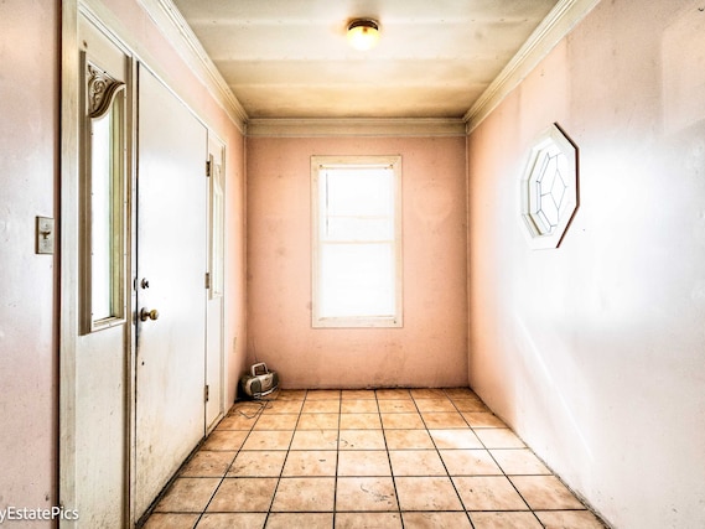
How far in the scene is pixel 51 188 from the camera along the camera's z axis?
1412mm

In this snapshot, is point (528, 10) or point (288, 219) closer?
point (528, 10)

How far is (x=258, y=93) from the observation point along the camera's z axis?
3517 millimetres

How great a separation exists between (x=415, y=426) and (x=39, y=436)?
248cm

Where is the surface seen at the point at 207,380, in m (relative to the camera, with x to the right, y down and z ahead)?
(-1.08, 0.87, 3.01)

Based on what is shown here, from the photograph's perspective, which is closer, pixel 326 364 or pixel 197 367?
pixel 197 367

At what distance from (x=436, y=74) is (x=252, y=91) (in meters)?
1.57

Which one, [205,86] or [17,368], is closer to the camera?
[17,368]

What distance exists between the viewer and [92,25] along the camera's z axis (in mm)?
1651

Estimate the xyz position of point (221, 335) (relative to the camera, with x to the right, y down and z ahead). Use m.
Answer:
(-1.09, 0.59, 3.35)

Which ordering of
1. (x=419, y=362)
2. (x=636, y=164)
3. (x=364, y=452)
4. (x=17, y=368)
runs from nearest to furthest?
(x=17, y=368) → (x=636, y=164) → (x=364, y=452) → (x=419, y=362)

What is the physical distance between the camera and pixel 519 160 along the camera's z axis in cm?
290

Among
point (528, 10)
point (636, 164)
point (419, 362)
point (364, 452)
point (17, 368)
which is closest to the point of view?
point (17, 368)

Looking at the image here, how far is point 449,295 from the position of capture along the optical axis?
4.14m

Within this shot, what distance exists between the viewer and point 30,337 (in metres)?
1.31

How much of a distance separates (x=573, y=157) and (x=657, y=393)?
4.14ft

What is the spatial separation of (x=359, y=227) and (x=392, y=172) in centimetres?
67

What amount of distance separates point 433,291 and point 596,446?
2.30 meters

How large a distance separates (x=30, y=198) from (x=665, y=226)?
2288mm

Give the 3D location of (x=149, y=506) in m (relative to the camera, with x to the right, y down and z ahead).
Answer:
(-1.06, 1.26, 2.11)

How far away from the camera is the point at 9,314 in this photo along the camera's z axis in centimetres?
123

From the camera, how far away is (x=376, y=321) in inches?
163

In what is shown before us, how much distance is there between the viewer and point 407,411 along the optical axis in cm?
347
